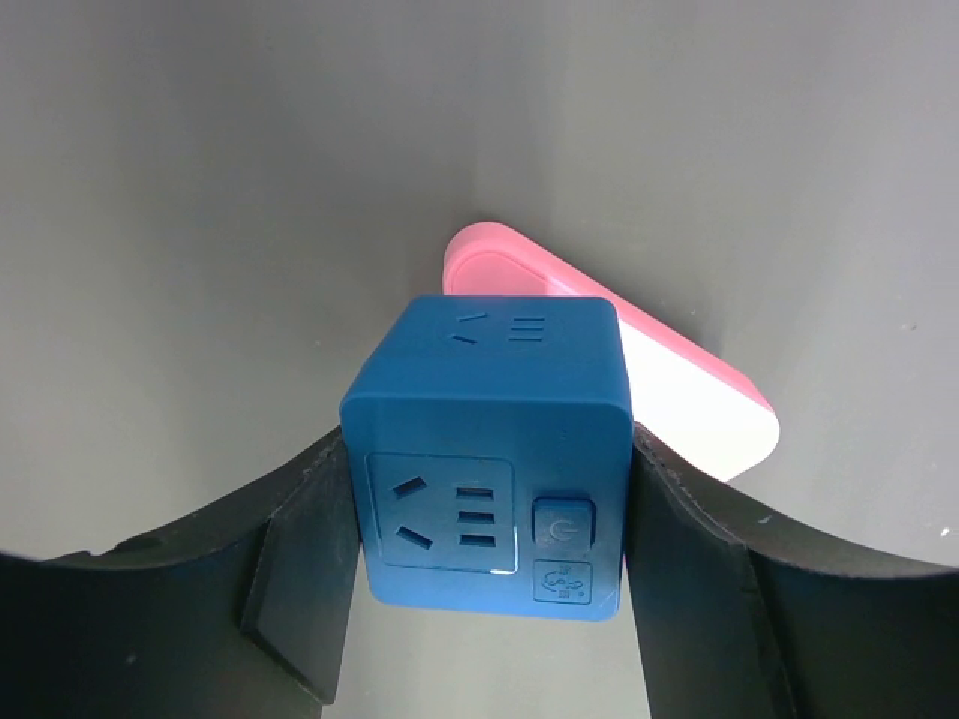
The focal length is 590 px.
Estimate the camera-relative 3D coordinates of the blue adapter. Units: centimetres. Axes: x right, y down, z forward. (0.0, 1.1, 11.0)
